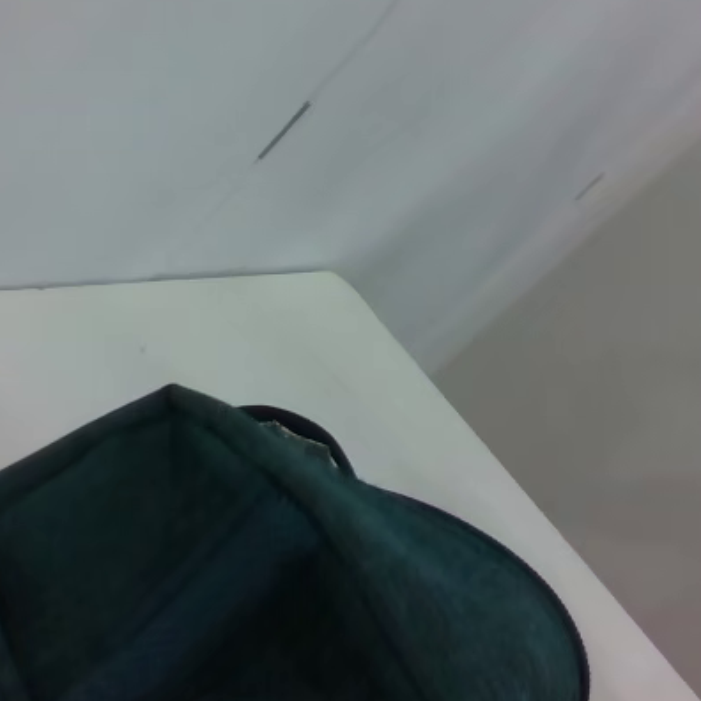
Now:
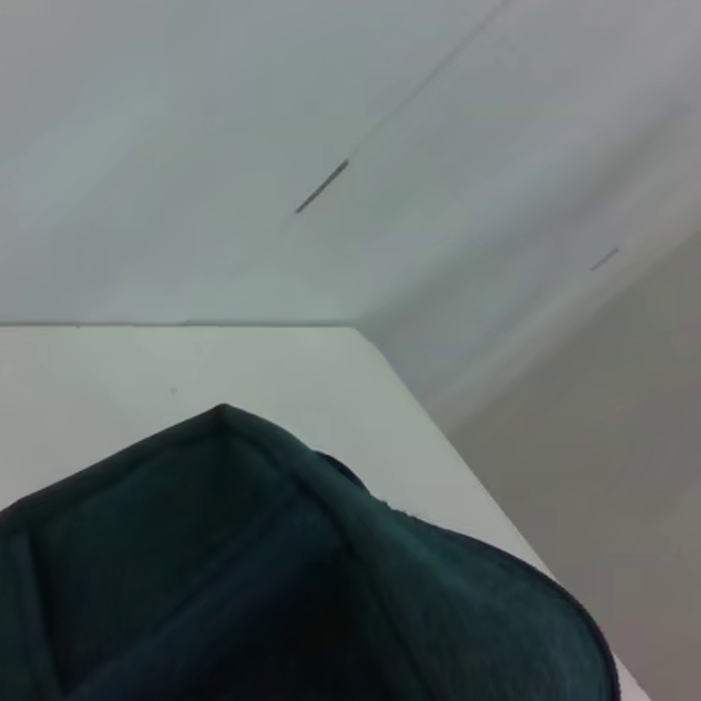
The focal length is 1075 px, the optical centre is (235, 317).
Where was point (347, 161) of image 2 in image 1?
[311, 103]
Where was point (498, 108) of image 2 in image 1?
[466, 39]
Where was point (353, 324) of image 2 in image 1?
[331, 268]
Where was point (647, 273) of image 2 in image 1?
[631, 200]
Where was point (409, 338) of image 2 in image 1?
[391, 280]
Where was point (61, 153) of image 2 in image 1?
[0, 110]
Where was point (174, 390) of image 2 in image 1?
[144, 349]
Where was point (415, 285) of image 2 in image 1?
[392, 227]
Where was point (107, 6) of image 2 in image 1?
out of view
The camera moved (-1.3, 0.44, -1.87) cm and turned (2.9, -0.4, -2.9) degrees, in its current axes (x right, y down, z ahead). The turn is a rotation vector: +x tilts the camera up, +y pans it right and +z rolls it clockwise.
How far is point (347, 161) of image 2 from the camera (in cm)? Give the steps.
In image 1: (311, 103)
Lens distortion: small
Without the rotation = (311, 103) rotated by (-2.9, 0.4, 2.9) degrees = (327, 163)
Parallax in x = 327 - 347 = -20 px
Pixels from centre = 327 - 235 = 92 px
Depth = (focal length * move right - pixels from centre * move ahead) / parallax = (1075 * (-1.3) - 92 * (-1.87)) / (-20) = (-1397.5 - (-172.04)) / (-20) = -1225.46 / (-20) = 61.3 cm
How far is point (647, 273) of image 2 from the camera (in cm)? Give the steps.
In image 1: (631, 200)
Lens distortion: small
Without the rotation = (631, 200) rotated by (-2.9, 0.4, 2.9) degrees = (642, 275)
Parallax in x = 642 - 647 = -5 px, too small to triangulate
Estimated depth ~ 145.4 cm
